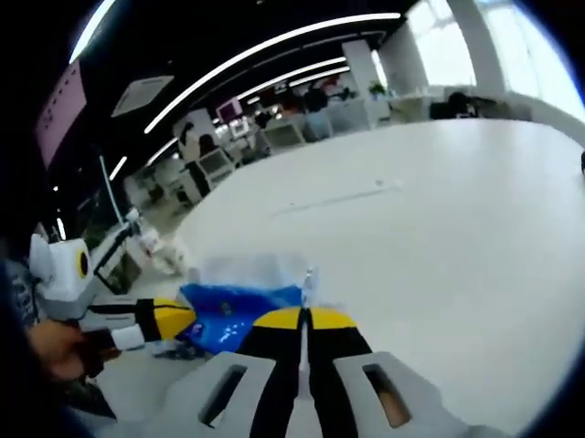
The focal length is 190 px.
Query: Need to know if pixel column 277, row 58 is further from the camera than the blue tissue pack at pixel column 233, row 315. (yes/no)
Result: yes
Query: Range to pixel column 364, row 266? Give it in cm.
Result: 23.4 centimeters
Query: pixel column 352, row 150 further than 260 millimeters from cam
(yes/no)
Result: yes
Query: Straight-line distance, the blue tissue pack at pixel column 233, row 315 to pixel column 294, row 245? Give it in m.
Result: 0.176 meters
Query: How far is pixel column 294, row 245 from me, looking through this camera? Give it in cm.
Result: 31.9 centimeters
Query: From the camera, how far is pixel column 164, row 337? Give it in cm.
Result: 12.2 centimeters
